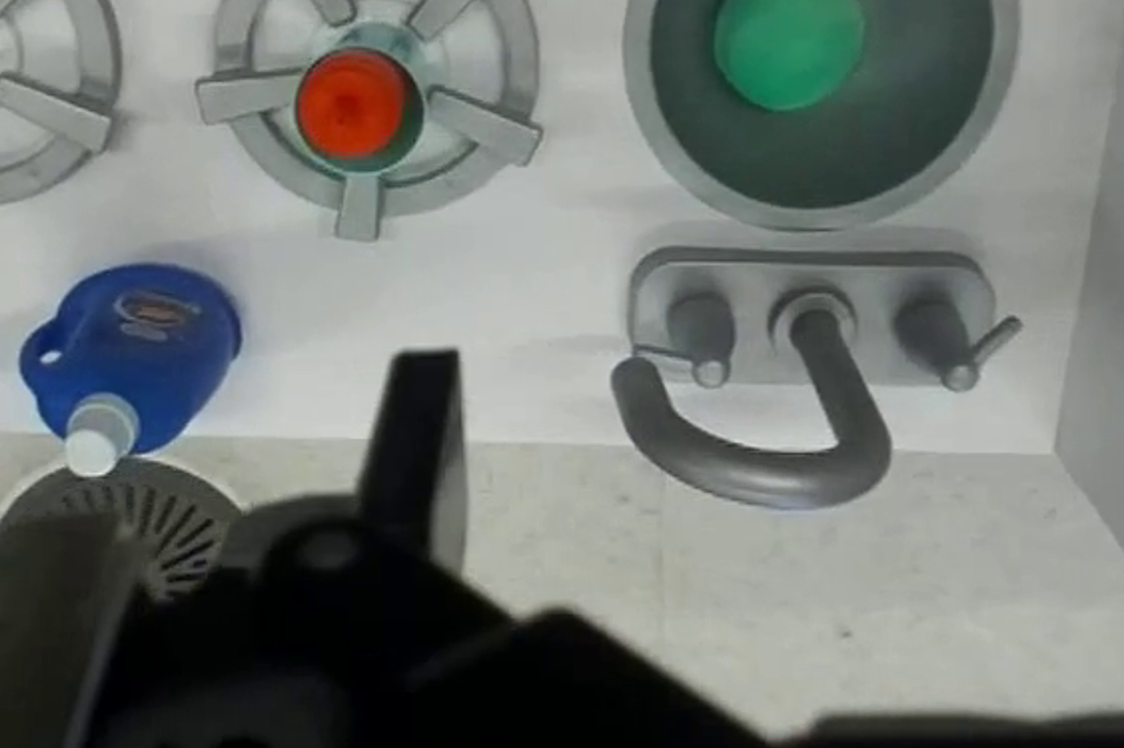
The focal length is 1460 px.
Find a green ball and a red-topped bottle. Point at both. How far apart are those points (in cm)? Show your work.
Green ball: at (787, 34), depth ≈ 61.3 cm
Red-topped bottle: at (358, 104), depth ≈ 56.4 cm
Gap across the image ≈ 17.5 cm
Depth gap = 61.3 - 56.4 = 4.9 cm
Total distance = √(gap across the image² + depth gap²) = √(17.5² + 4.9²) = 18.2 cm
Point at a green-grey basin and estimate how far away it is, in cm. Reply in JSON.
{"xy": [957, 108], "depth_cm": 62.3}
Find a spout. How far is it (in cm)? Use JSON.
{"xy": [771, 475], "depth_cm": 49.5}
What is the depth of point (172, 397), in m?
0.592
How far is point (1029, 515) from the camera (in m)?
1.269
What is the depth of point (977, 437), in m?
0.679
